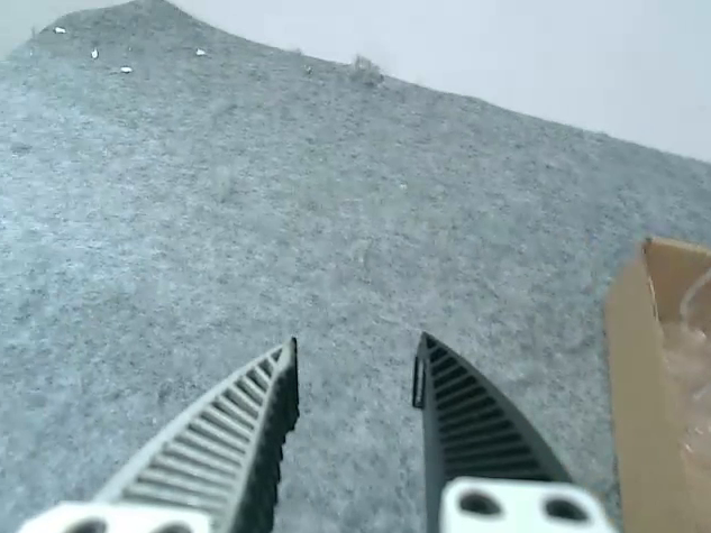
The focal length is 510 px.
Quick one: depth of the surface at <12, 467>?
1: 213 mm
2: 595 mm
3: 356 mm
1

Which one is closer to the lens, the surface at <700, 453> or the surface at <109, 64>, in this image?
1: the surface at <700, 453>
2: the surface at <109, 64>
1

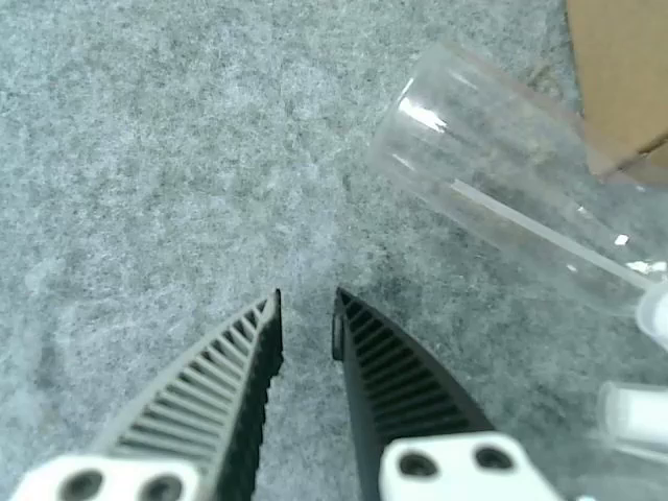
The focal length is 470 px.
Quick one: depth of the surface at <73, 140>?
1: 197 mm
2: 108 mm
1

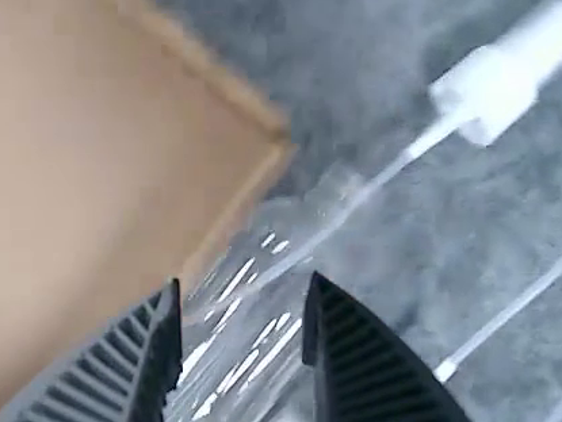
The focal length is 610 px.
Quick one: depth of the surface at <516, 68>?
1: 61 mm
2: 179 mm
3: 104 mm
2

